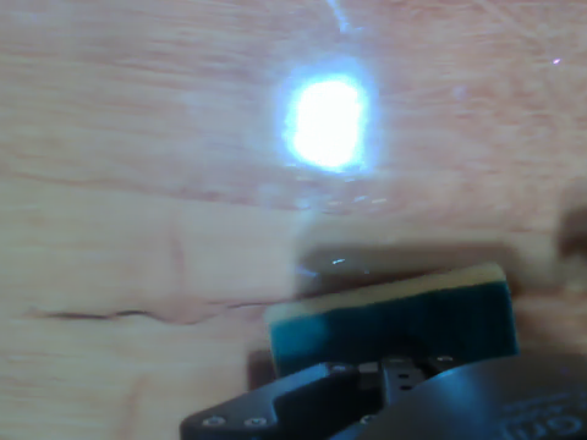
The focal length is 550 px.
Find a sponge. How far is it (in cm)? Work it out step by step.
Position in the image: (440, 313)
Edge pixels: (272, 347), (512, 307)
Size in pixels = sqrt((512 - 272)**2 + (347 - 307)**2) = 243 px
True size ~ 8.9 cm
Depth = focal length * true size / size in pixels = 550 * 8.9 / 243 = 20.1 cm
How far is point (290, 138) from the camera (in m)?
0.238
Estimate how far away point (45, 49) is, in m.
0.237
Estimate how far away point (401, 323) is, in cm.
20.2
